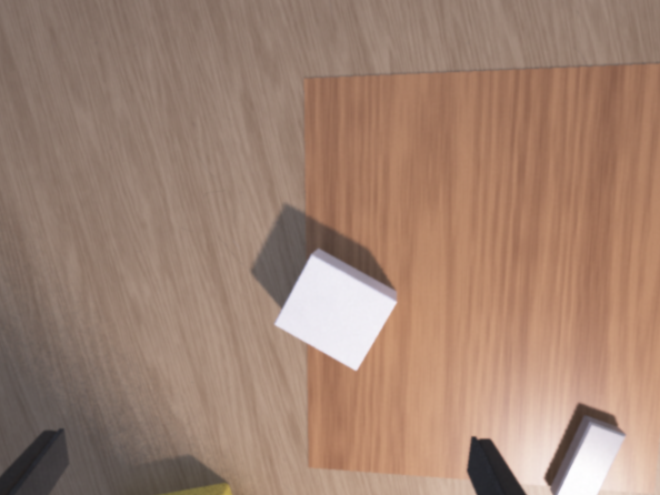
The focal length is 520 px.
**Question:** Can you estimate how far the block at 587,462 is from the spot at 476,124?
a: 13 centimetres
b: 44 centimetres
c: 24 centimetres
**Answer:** c

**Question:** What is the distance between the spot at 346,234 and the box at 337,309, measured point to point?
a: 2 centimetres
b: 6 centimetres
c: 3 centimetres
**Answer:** b

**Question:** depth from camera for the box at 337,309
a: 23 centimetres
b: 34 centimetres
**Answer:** b

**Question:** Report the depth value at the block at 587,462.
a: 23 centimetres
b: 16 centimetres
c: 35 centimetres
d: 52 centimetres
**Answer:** c

